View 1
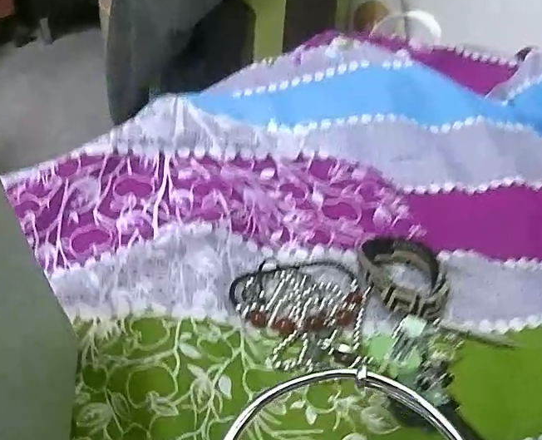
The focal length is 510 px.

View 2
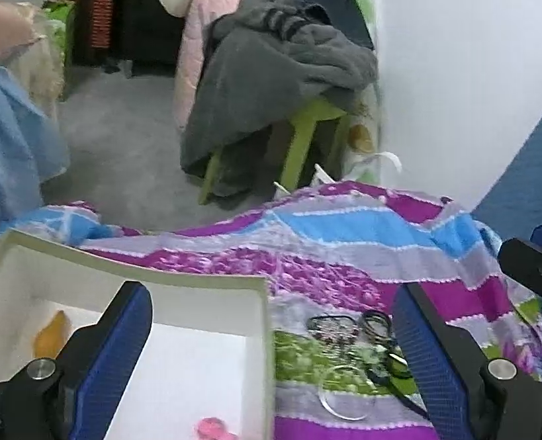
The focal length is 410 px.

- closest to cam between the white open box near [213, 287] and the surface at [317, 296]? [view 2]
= white open box near [213, 287]
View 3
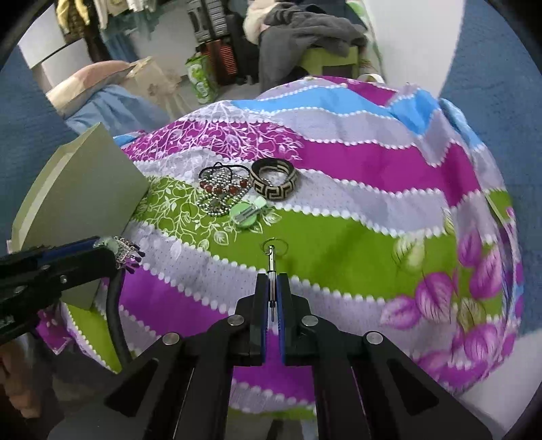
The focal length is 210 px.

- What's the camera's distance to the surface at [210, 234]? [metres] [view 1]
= 0.245
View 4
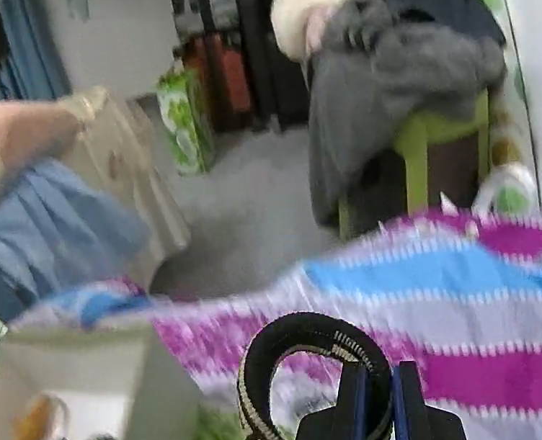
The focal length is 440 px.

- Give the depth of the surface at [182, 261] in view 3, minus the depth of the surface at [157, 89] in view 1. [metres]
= -0.669
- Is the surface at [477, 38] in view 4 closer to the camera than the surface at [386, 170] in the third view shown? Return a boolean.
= false
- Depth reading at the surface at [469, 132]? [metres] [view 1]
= 0.336
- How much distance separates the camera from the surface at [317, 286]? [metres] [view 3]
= 0.146
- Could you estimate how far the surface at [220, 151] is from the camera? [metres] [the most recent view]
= 1.744
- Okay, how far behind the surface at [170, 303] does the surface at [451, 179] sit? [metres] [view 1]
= 0.095
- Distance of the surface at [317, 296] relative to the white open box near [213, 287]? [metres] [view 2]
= 0.172
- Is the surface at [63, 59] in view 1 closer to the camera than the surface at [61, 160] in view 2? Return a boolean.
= false
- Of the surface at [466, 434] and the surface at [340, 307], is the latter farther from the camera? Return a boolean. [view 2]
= true
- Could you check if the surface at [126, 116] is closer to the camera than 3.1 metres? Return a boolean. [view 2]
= true
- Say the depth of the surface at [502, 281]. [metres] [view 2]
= 0.520
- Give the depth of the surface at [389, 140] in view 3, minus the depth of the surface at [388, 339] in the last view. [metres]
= -0.165
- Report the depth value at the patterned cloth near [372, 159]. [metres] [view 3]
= 0.200
